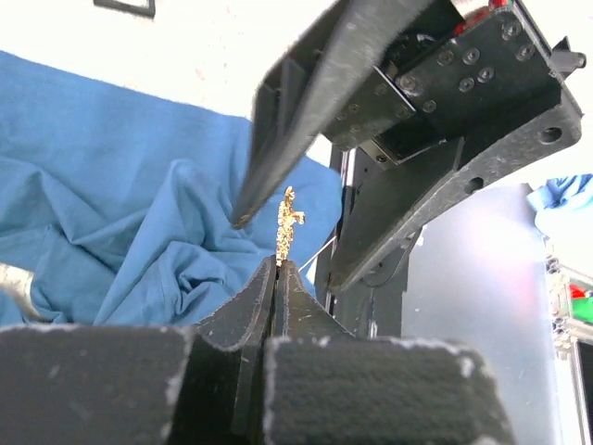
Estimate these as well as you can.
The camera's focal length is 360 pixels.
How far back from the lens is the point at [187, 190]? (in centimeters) Somewhere near 34.0 cm.
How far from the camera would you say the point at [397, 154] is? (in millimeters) The depth is 198 mm.
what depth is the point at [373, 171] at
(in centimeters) Close to 56.1 cm.
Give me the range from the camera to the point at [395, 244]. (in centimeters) It's roughly 16.1 cm from the lens.
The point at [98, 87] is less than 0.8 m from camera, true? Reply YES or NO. YES
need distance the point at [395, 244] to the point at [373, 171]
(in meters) ~0.417 m
